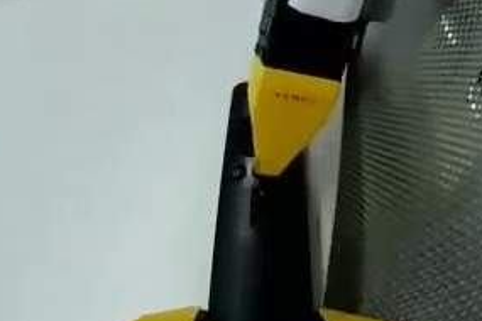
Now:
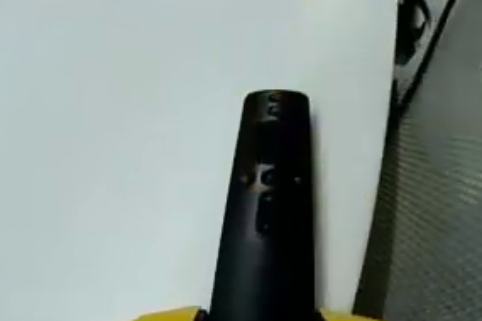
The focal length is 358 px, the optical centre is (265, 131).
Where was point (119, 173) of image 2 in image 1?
[91, 166]
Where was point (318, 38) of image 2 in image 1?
hidden
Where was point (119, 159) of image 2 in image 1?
[90, 153]
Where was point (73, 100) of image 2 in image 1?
[40, 102]
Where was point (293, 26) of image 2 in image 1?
[247, 7]
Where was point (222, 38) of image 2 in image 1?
[178, 25]
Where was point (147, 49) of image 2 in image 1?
[107, 44]
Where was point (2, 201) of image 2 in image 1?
out of view
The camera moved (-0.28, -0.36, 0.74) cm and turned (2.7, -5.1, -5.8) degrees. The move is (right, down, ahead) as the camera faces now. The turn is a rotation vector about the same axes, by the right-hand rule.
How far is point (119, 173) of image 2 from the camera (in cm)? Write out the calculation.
Match in image 1: (91, 166)
Lens distortion: too large to triangulate
Depth: about 17.8 cm
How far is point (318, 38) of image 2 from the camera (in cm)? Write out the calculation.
Match in image 1: hidden, so can't triangulate
Depth: about 28.2 cm
